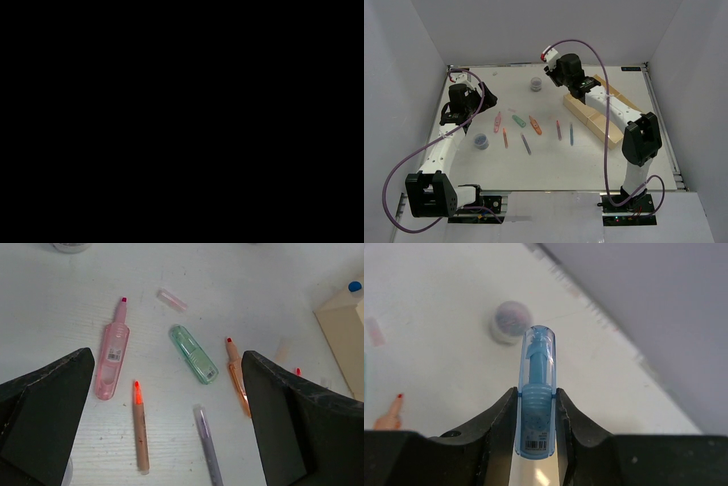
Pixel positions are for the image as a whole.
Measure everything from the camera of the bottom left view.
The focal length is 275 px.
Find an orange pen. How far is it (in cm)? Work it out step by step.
Position in the image: (140, 428)
Edge pixels: (135, 380), (144, 474)
Size in the image = √((144 − 135)² + (474 − 380)²) = 94 px
Real size ≈ 10.9 cm
Depth = focal length × real size / size in the image = 275 × 10.9 / 94 = 31.9 cm
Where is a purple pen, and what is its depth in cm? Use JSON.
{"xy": [209, 448], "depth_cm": 35.0}
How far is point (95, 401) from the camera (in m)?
0.30
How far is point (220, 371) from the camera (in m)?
0.37
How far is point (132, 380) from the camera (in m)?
0.32
